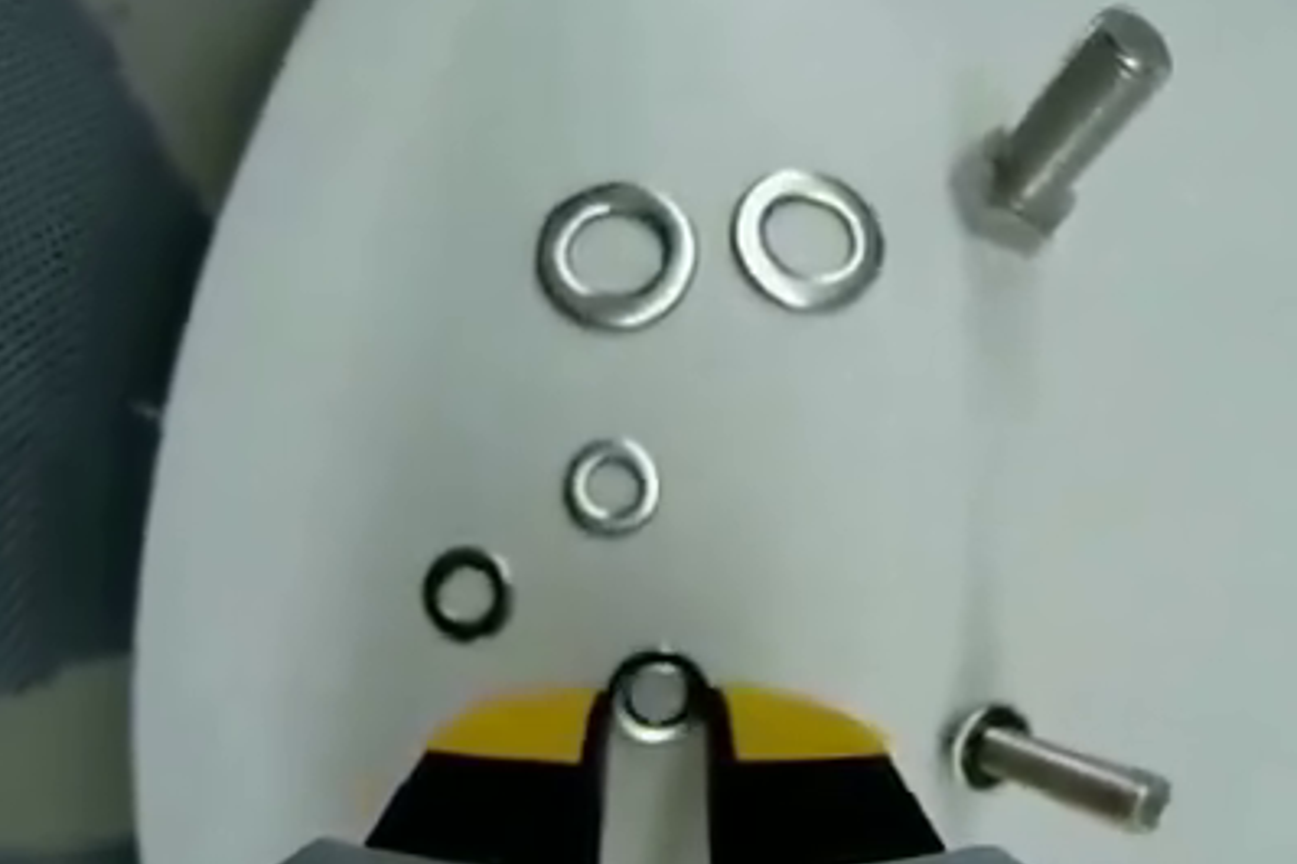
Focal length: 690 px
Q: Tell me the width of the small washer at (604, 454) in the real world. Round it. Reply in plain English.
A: About 0.02m, judging by the image.
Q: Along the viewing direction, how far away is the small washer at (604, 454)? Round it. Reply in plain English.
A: Depth: 0.14m.
